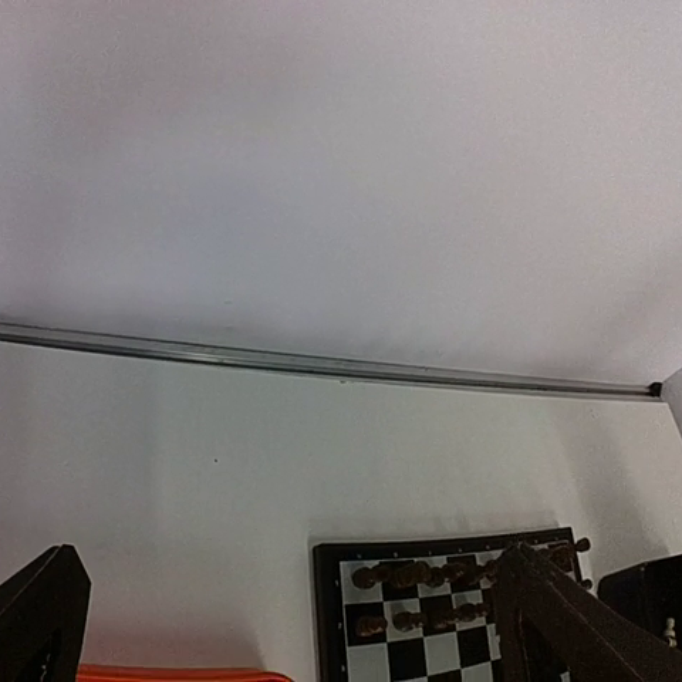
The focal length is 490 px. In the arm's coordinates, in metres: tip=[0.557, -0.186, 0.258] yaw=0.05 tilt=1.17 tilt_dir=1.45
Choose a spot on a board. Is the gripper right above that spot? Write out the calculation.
Board: at (459, 652)
Spot straight below the gripper: (154, 637)
Gap right in the image ≈ 0.227 m
Gap up in the image ≈ -0.014 m
Image right, in the arm's axes = (cos(yaw), sin(yaw)) = (cos(0.05), sin(0.05)) = (0.999, 0.050)
Image up, in the arm's axes = (-sin(yaw), cos(yaw)) = (-0.050, 0.999)
Move = gap right × image right + gap up × image up = 0.227 × (0.999, 0.050) + (-0.014) × (-0.050, 0.999) = (0.227, -0.003) m
Goal = tip + move = (0.557, -0.186) + (0.227, -0.003) = (0.784, -0.189) m
Length of the move = √(0.227² + (-0.003)²) = 0.227 m
Lined up (within 0.02 m)? 0.227 ≥ 0.02, so no
